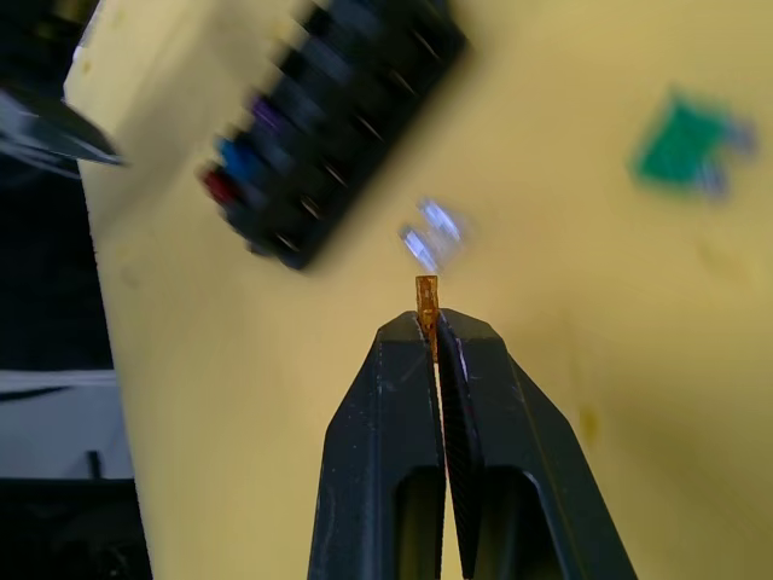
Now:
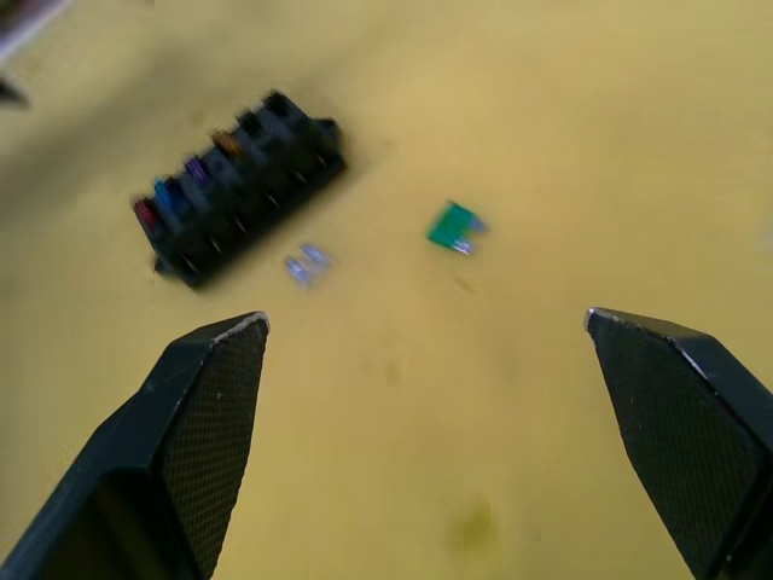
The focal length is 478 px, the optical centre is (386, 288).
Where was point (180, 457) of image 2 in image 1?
on the gripper
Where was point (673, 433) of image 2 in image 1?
on the gripper
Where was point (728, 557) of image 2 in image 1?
on the gripper
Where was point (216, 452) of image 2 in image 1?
on the gripper
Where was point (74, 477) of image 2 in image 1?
on the gripper
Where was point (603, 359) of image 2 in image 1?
on the gripper
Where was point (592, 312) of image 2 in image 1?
on the gripper
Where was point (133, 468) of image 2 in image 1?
on the gripper
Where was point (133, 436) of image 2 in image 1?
on the gripper
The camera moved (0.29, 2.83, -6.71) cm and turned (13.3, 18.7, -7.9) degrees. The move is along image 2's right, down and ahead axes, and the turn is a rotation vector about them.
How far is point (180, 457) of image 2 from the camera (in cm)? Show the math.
In image 1: it moves with the camera, so can't triangulate
Depth by eye ≈ 6.1 cm
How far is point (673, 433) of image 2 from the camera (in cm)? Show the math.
In image 1: it moves with the camera, so can't triangulate
Depth by eye ≈ 7.2 cm
